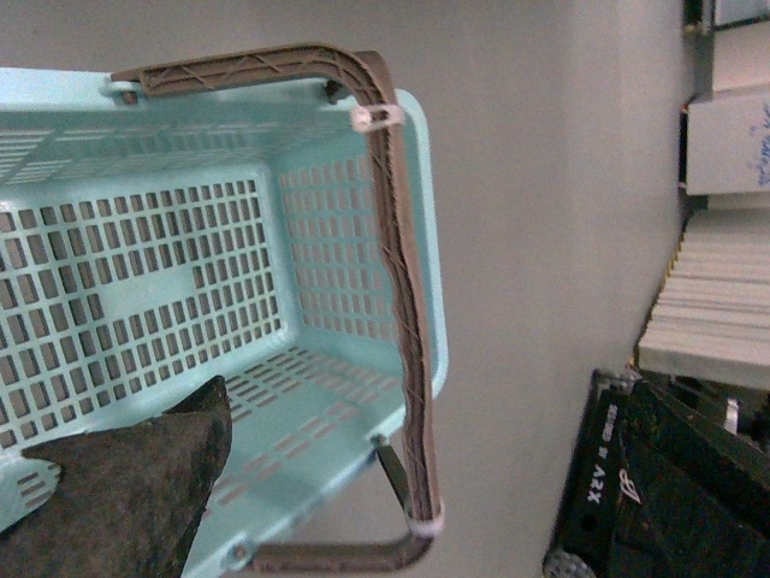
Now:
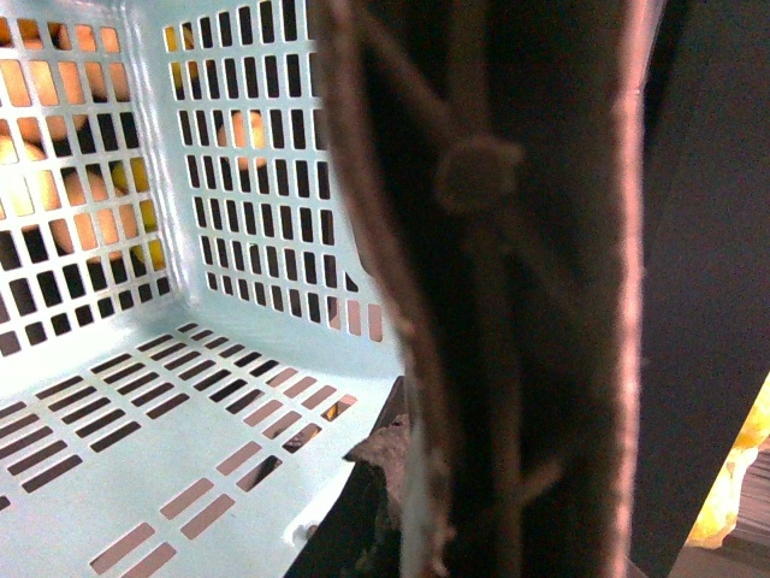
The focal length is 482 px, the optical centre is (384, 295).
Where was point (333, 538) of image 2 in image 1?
on the gripper
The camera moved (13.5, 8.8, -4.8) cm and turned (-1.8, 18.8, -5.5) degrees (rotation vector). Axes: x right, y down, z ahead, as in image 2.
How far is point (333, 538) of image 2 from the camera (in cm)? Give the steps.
Same point in image 1: it moves with the camera, so can't triangulate
Depth by eye: about 6.1 cm
